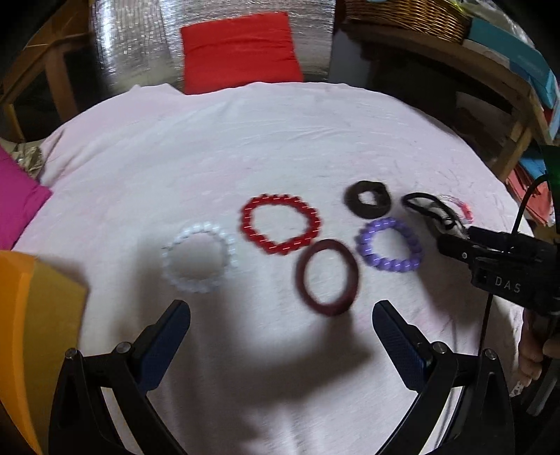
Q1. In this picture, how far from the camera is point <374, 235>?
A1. 17.2 cm

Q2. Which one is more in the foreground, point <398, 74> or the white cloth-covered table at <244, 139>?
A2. the white cloth-covered table at <244, 139>

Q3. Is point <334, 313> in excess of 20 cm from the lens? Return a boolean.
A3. false

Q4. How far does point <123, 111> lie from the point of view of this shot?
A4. 34.5 cm

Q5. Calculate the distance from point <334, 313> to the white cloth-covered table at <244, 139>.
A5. 23.7 cm

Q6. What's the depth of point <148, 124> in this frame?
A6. 35.5 cm

